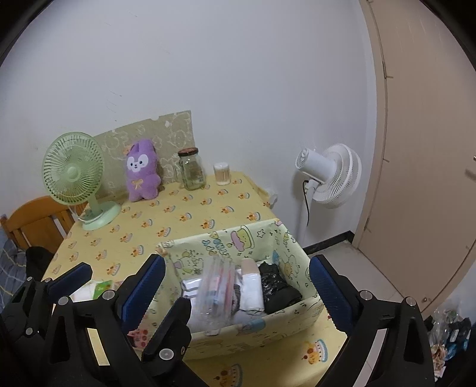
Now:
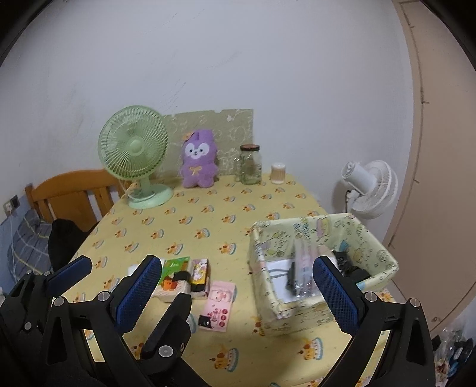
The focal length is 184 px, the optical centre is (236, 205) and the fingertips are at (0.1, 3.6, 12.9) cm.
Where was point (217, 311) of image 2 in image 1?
[139, 331]
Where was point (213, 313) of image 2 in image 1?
[136, 333]
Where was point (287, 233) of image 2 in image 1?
[197, 251]
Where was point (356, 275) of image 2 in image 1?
[280, 298]
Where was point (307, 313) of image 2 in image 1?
[198, 347]
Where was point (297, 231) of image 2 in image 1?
[208, 248]
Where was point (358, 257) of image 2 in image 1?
[289, 272]
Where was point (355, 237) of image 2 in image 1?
[283, 248]
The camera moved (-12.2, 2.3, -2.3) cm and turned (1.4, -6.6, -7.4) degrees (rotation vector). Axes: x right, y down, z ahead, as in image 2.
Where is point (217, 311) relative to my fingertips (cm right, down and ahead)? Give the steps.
Same point in image 1: (139, 331)
Lens distortion: too large to triangulate
Depth: about 24.0 cm
Right of the camera: about -2.8 cm
Down from the camera: about 15.7 cm
From the fingertips = (right, down, depth) - fingertips = (-2.8, 15.7, 24.0) - (0.1, 3.6, 12.9) = (-2.9, 12.1, 11.1) cm
Between the fingers? no
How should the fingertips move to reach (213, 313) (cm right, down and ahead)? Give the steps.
Same point in image 1: (136, 333)
Lens distortion: too large to triangulate
Depth: about 23.8 cm
Right of the camera: about -3.5 cm
Down from the camera: about 16.1 cm
From the fingertips = (right, down, depth) - fingertips = (-3.5, 16.1, 23.8) - (0.1, 3.6, 12.9) = (-3.6, 12.5, 10.9) cm
Between the fingers? no
